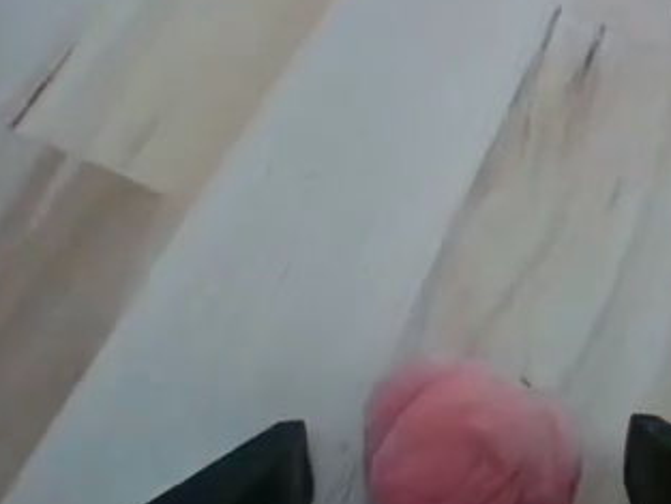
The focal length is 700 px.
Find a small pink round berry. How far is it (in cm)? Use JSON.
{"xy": [468, 462], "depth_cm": 9.2}
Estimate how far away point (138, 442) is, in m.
0.110
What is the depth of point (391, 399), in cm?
10.3
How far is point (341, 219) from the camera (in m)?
0.127
